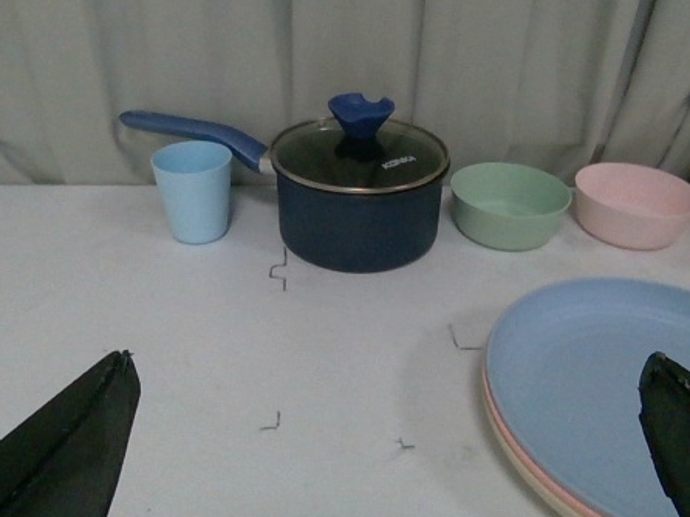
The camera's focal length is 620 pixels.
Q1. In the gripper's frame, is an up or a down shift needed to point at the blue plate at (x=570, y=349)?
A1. Down.

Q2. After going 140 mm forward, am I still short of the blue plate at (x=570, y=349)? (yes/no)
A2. Yes.

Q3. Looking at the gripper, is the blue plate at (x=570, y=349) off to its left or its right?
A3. right

